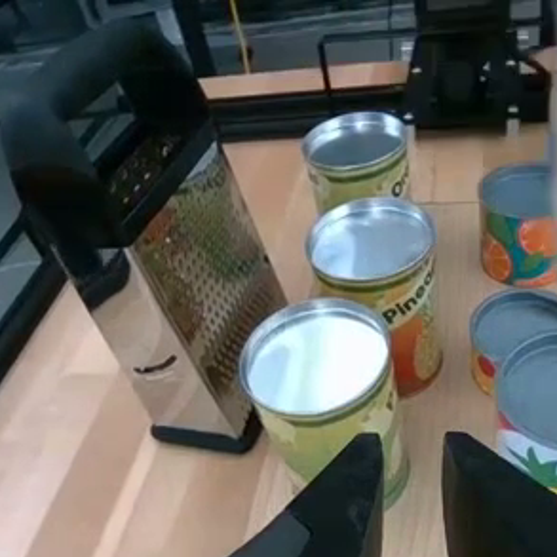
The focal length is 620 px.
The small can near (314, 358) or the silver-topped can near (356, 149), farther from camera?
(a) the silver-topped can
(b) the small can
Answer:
a
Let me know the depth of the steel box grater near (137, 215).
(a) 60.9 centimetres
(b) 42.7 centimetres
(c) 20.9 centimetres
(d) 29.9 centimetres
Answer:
d
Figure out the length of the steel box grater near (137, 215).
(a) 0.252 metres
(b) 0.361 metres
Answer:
a
